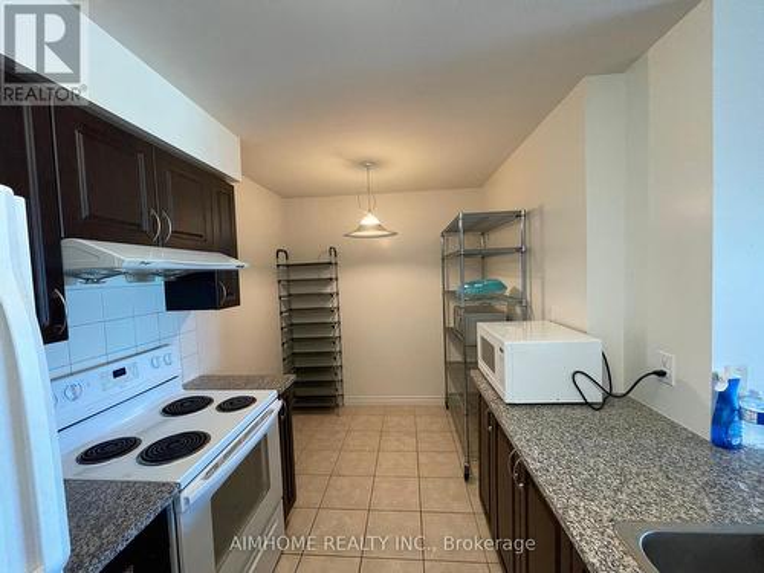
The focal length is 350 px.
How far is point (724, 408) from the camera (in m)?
1.130
